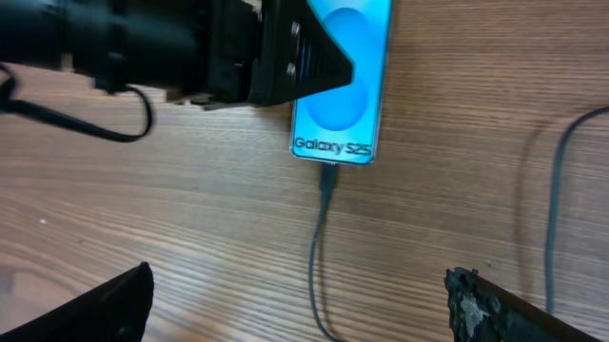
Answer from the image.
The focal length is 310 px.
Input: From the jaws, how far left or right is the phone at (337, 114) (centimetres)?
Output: Right 2.8 centimetres.
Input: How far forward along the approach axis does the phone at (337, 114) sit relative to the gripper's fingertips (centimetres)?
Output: 17.4 centimetres.
